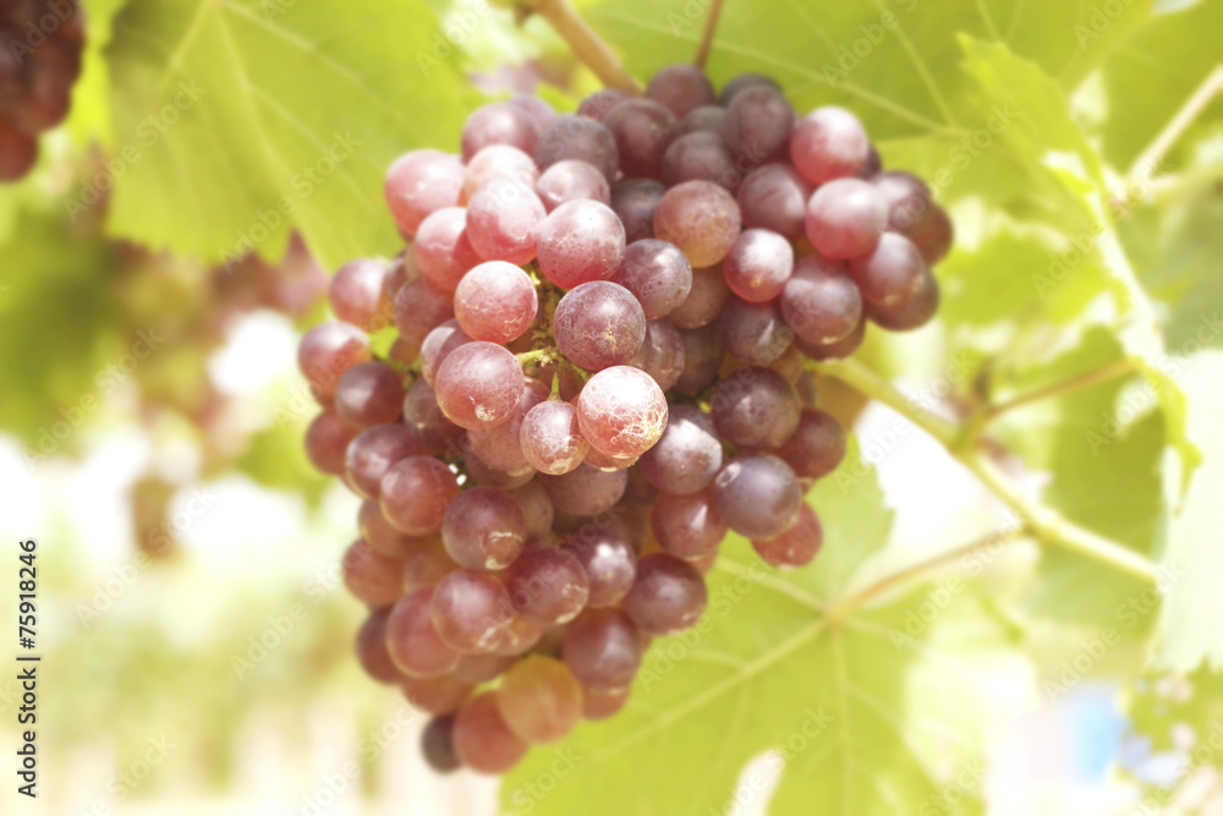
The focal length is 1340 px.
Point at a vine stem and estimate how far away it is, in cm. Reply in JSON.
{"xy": [991, 474], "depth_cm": 37.1}
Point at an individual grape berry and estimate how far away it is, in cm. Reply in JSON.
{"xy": [539, 700], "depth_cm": 28.7}
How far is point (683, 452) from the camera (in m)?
0.259
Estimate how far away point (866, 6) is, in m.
0.326
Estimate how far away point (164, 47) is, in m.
0.365
